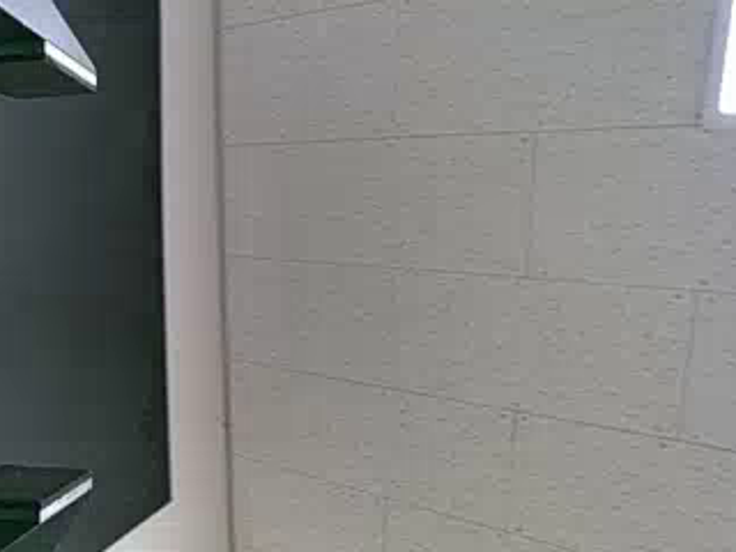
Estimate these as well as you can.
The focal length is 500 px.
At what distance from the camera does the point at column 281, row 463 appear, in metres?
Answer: 1.369 metres.
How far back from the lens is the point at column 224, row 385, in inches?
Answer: 54.8 inches.
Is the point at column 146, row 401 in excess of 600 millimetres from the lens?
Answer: Yes.
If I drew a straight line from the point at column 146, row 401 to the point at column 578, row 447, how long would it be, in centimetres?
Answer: 94.3 centimetres.
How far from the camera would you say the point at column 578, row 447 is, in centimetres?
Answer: 106.3 centimetres.
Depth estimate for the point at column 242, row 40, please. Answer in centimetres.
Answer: 122.7 centimetres.
